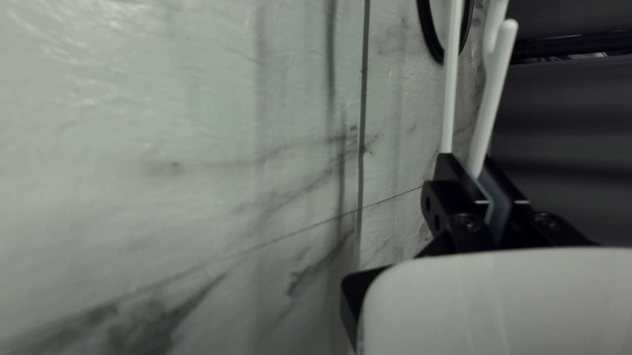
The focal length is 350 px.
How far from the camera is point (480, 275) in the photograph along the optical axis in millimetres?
72

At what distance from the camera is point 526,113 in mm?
665

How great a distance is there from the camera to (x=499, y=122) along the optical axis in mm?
692

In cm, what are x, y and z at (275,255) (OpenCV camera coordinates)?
(-2.1, 3.6, 17.2)

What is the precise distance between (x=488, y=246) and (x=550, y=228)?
2.5 centimetres

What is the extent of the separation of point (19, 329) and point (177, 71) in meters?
0.09

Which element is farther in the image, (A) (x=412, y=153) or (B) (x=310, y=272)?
(A) (x=412, y=153)

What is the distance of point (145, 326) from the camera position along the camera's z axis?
0.392ft

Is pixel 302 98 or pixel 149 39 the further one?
pixel 302 98

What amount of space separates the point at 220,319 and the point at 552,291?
12.3 centimetres

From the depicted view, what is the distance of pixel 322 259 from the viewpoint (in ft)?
0.68

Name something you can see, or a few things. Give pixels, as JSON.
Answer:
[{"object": "white hanger", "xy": [487, 99]}]

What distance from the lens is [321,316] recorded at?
21.3 cm

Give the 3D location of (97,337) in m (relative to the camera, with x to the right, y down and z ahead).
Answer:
(-0.067, 0.048, 0.107)

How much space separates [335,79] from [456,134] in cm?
26.8

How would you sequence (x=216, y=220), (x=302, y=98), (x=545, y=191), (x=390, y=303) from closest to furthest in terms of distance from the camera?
(x=390, y=303)
(x=216, y=220)
(x=302, y=98)
(x=545, y=191)

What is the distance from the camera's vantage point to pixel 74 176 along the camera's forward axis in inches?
3.86

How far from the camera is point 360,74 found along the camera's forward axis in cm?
22.0
